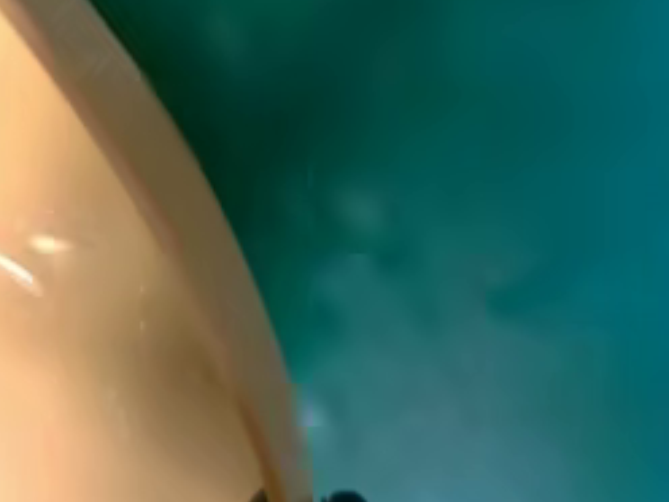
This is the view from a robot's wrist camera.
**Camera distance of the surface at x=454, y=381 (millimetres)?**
About 181 millimetres

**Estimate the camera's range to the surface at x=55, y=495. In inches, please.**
About 4.6 inches

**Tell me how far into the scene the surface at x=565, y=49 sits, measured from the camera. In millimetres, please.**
About 156 millimetres

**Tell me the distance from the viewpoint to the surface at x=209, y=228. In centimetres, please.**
About 9.5 centimetres

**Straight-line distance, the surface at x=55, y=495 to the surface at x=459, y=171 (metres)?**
About 0.092 metres

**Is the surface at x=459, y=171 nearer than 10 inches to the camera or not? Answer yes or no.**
Yes

